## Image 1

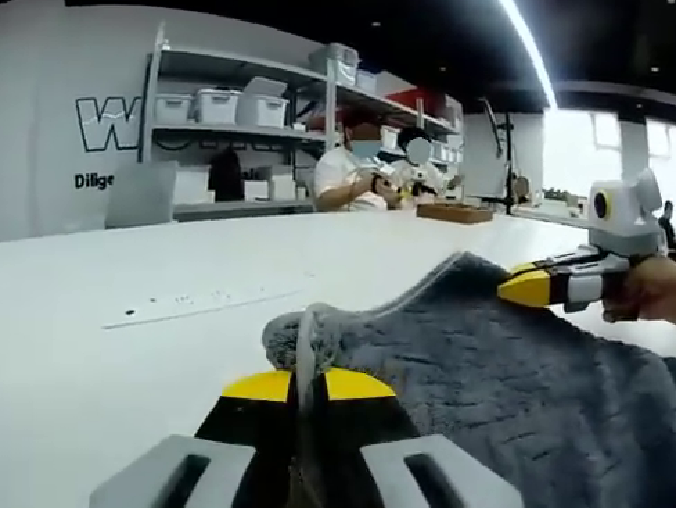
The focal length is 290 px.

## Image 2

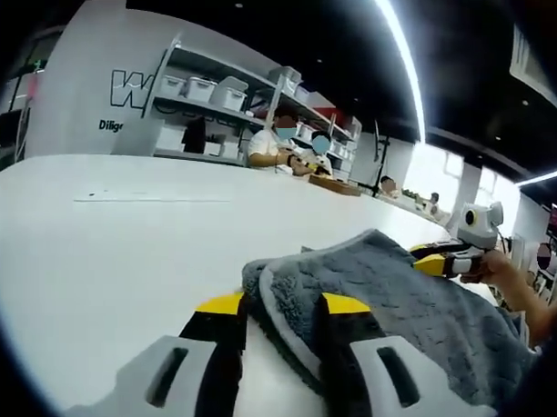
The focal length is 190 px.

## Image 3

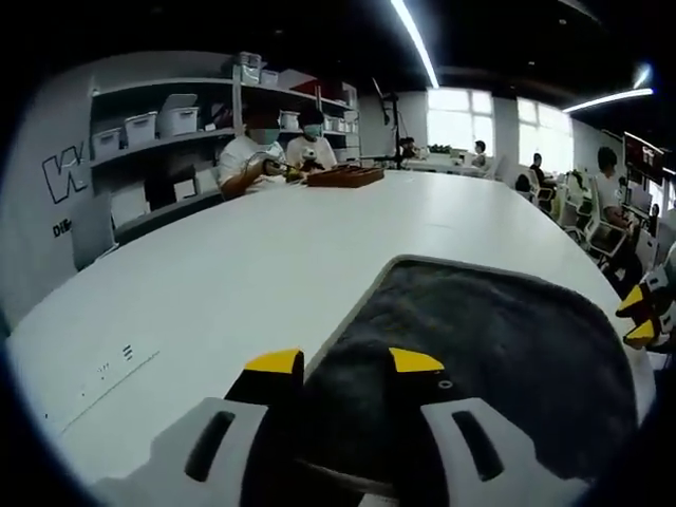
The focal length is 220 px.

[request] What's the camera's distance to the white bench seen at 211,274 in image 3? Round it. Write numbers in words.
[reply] Twenty-nine centimetres.
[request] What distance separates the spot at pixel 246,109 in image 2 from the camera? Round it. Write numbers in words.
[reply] Two hundred seventy-five centimetres.
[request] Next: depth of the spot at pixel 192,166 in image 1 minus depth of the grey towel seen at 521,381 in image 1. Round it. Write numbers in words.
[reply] Two hundred fourteen centimetres.
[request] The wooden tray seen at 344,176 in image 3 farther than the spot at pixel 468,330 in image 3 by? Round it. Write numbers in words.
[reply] Seventy-one centimetres.
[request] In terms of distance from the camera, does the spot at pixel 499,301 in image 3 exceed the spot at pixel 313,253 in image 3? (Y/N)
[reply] N.
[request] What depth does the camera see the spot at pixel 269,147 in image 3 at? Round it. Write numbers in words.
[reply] One hundred twenty-two centimetres.
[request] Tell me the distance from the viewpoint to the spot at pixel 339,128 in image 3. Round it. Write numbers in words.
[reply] Three hundred thirty-seven centimetres.
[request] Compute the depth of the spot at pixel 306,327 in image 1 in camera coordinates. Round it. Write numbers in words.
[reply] Twelve centimetres.
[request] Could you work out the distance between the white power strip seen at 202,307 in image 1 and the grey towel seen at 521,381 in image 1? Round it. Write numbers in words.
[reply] Twenty-eight centimetres.
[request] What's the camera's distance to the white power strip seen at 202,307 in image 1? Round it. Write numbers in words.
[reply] Twenty-seven centimetres.
